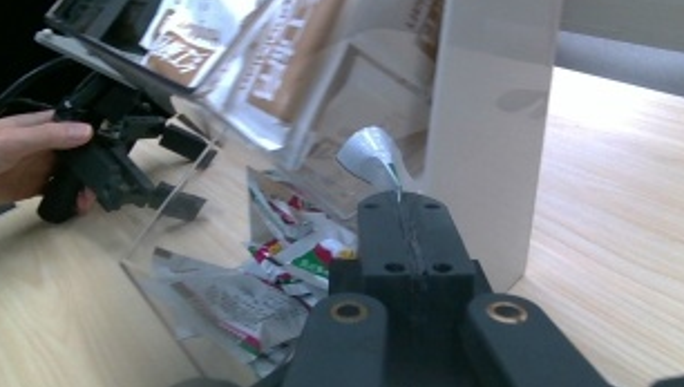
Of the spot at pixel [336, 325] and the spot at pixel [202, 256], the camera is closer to the spot at pixel [336, 325].
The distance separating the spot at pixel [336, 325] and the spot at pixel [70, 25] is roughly 21 cm.
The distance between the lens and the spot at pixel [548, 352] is 6 cm.
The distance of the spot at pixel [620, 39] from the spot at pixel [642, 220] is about 171 cm.
